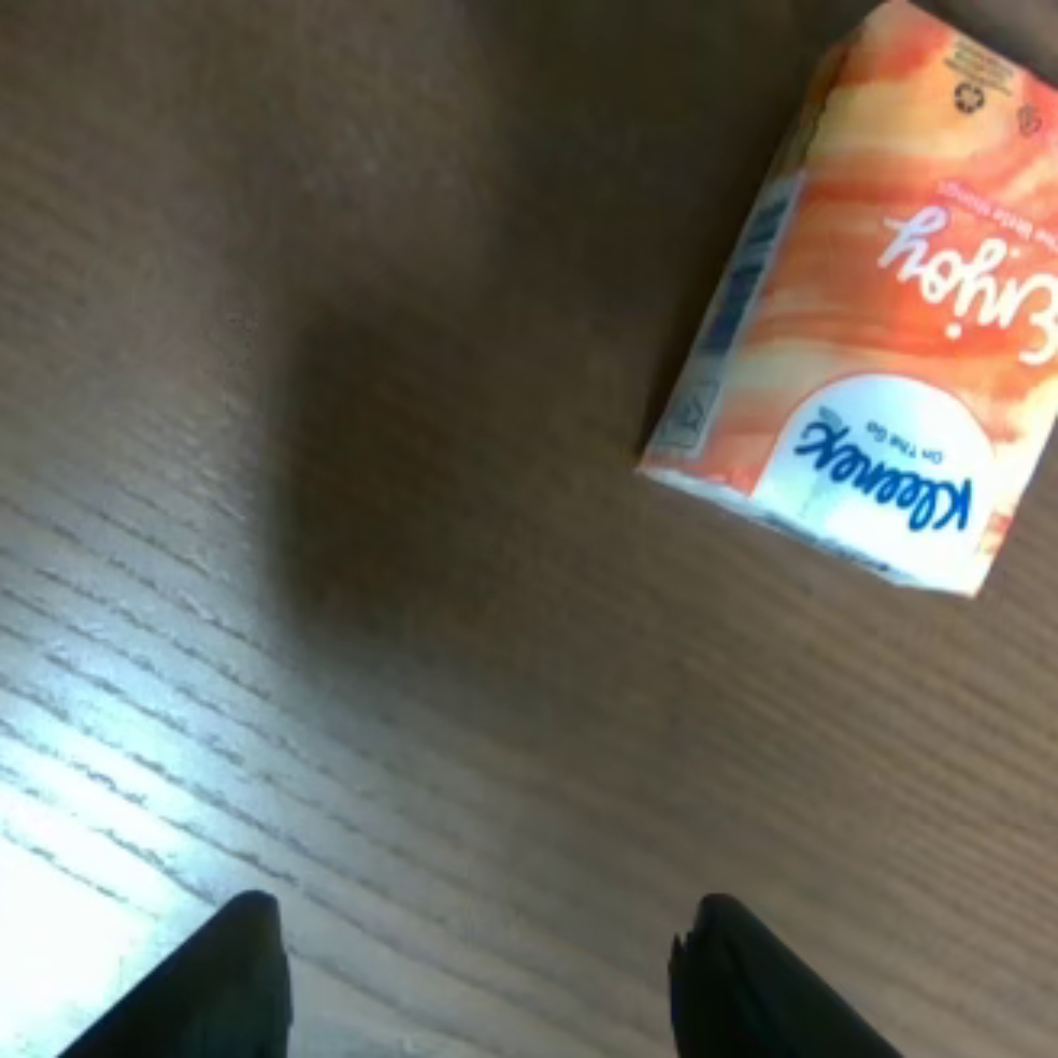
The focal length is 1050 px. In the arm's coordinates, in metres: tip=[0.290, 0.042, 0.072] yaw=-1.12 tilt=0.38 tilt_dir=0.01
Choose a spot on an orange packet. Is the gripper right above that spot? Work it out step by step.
Orange packet: pixel (956, 198)
Going straight down, the gripper lands at: (379, 725)
Error right in the picture ~ 0.082 m
Error up in the picture ~ 0.084 m
Picture right, in the arm's axes = (cos(yaw), sin(yaw)) = (cos(-1.12), sin(-1.12)) = (0.436, -0.900)
Picture up, in the arm's axes = (-sin(yaw), cos(yaw)) = (0.900, 0.436)
Move = error right * picture right + error up * picture up = 0.082 * (0.436, -0.900) + 0.084 * (0.900, 0.436) = (0.111, -0.037) m
Goal = tip + move = (0.290, 0.042) + (0.111, -0.037) = (0.401, 0.005) m
Distance to move = sqrt(0.111**2 + (-0.037)**2) = 0.117 m
Lined up (within 0.02 m)? 0.117 >= 0.02, so no
